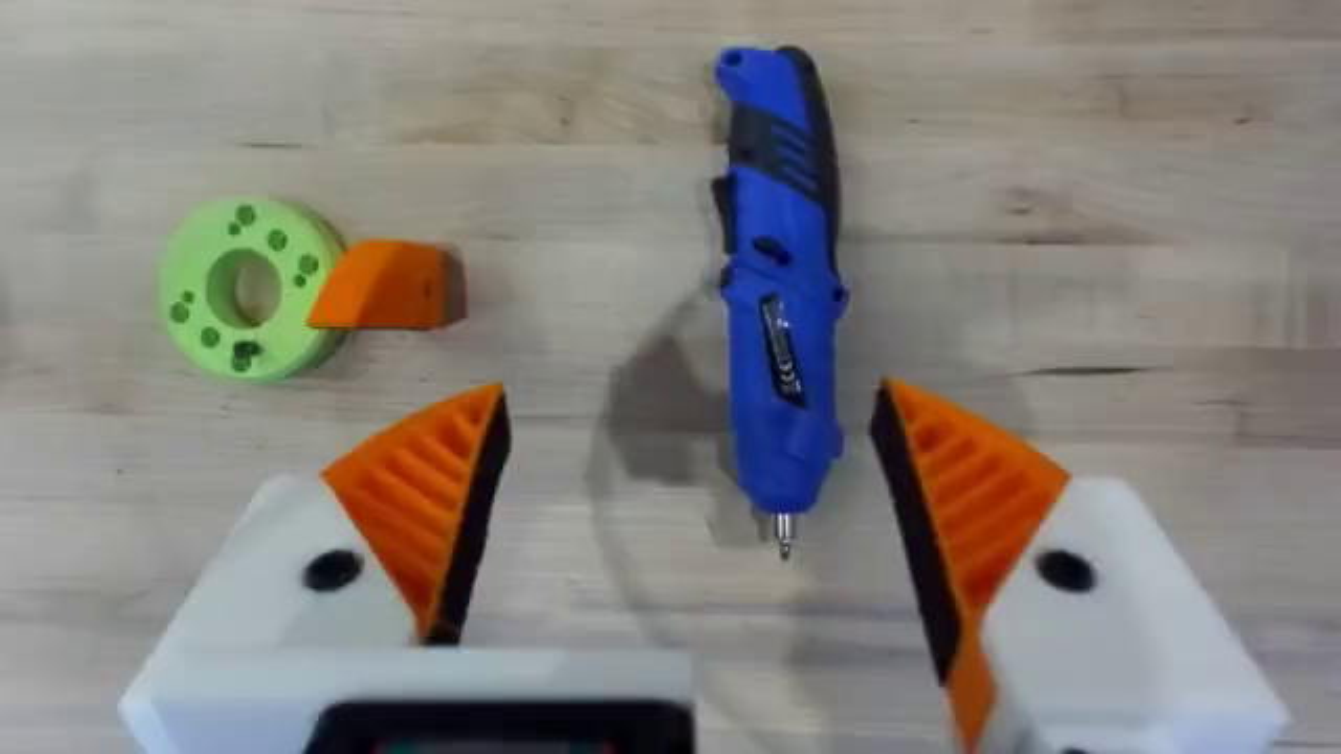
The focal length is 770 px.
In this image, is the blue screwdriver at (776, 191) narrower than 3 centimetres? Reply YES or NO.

NO

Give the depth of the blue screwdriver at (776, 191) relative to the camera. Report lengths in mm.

324 millimetres

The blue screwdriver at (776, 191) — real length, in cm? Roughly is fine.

20 centimetres

